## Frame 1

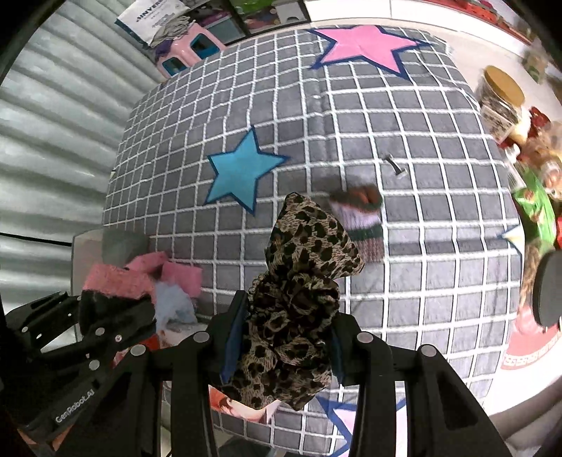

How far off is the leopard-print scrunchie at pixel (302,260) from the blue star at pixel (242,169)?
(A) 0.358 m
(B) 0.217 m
(B) 0.217 m
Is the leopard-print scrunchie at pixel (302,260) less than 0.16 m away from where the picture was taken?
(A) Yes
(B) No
(A) Yes
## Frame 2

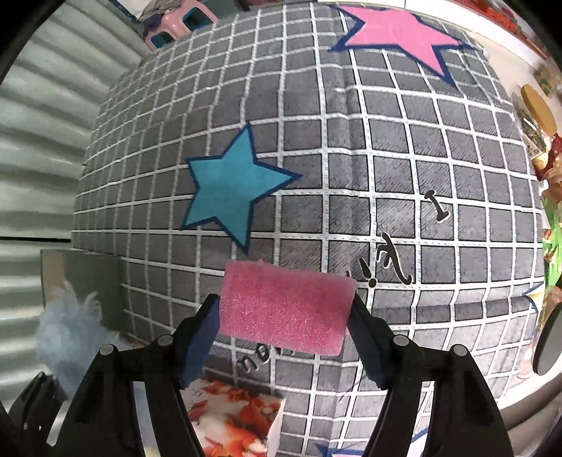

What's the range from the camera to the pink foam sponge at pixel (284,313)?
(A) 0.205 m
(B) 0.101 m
(B) 0.101 m
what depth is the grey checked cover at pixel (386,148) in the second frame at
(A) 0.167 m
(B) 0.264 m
(A) 0.167 m
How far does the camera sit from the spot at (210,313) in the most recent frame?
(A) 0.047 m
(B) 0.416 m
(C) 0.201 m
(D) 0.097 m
(D) 0.097 m
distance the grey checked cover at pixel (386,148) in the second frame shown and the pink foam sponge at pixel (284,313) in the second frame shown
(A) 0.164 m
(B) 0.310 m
(A) 0.164 m
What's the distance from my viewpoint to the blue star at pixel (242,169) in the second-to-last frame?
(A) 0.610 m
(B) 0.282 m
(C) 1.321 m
(B) 0.282 m
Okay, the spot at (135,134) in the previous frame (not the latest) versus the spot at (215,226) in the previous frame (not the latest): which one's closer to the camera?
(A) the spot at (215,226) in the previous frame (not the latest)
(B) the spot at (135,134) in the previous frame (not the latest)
(A) the spot at (215,226) in the previous frame (not the latest)
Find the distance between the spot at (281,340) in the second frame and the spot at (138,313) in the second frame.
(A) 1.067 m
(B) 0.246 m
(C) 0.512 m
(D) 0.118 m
(B) 0.246 m
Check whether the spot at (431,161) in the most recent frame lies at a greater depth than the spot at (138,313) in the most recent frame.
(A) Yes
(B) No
(B) No
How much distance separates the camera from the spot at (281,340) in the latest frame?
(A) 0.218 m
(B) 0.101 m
(B) 0.101 m
